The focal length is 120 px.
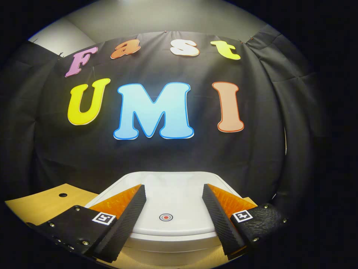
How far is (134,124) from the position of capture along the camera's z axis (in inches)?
19.24

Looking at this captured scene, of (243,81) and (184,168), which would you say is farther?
(243,81)

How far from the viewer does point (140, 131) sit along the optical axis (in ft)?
1.609

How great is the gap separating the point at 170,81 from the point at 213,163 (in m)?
0.479

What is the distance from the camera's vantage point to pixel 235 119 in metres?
0.543

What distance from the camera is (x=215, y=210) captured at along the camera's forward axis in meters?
0.095

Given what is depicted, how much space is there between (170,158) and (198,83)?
0.422 meters

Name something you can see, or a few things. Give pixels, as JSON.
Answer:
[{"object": "wooden table", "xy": [47, 203]}, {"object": "bin", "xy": [170, 209]}]

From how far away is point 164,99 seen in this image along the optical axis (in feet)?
1.660

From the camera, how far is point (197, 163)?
0.512 m

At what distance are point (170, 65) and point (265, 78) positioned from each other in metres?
0.648

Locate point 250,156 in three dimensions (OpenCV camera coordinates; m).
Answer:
(0.382, 0.132, 0.538)

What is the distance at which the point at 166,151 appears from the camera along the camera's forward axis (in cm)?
50.0

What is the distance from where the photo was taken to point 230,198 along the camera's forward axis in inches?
4.17

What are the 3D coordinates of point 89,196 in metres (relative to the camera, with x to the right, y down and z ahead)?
(-0.468, 0.369, 0.405)

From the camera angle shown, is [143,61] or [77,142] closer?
[77,142]

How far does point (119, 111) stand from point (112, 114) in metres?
0.042
